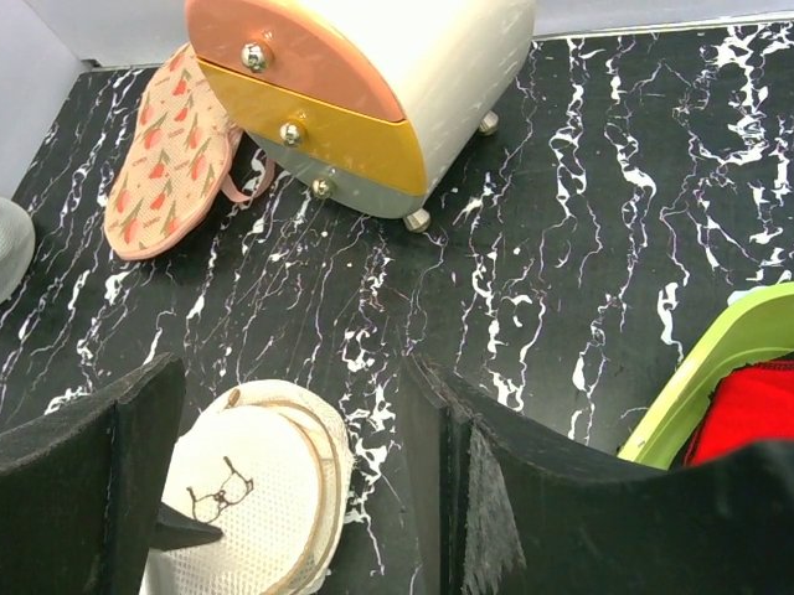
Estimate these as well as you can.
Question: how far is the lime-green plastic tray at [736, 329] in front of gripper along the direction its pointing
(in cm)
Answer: 11.0 cm

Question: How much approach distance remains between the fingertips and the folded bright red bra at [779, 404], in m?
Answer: 0.072 m

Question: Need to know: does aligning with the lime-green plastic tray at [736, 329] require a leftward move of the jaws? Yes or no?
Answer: No

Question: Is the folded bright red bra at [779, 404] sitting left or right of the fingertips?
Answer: Right

